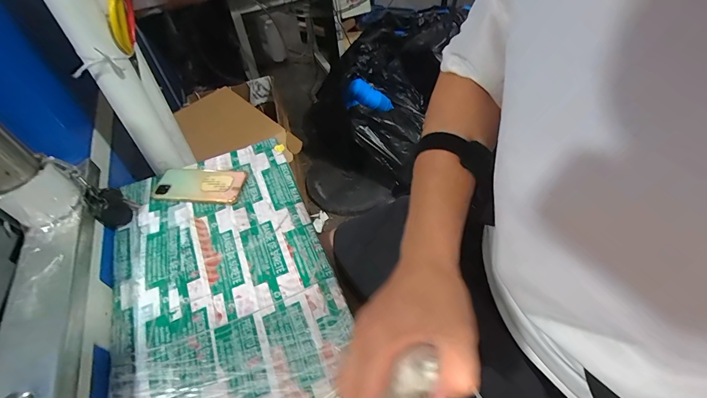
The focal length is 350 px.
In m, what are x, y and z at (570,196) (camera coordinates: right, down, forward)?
(0.151, -0.002, 0.246)

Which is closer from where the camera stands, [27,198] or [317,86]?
[27,198]

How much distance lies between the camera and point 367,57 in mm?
1593

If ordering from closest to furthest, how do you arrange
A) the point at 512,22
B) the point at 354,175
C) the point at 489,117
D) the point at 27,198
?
1. the point at 512,22
2. the point at 489,117
3. the point at 27,198
4. the point at 354,175

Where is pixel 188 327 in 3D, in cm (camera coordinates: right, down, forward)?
(-22.8, 17.7, 48.8)

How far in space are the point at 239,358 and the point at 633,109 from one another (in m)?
0.47

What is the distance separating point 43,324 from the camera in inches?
16.92

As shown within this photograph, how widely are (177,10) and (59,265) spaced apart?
1421 millimetres

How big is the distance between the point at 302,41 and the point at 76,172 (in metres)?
2.13

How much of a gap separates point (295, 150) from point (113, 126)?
0.44 metres

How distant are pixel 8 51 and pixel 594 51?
83.3 cm

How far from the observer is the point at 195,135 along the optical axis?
127.5 cm

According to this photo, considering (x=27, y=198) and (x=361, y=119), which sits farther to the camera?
(x=361, y=119)

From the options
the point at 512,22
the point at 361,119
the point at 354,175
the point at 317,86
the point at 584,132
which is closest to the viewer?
the point at 584,132

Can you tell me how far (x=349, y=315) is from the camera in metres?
0.48

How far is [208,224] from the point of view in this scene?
0.61m

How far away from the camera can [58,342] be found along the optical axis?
420mm

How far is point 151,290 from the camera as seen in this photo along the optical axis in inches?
20.71

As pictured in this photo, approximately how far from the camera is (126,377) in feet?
1.48

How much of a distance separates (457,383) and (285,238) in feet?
1.24

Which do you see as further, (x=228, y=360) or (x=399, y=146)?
(x=399, y=146)

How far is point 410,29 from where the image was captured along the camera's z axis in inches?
62.16

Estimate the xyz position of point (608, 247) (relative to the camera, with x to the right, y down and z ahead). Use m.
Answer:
(0.166, 0.031, 0.229)
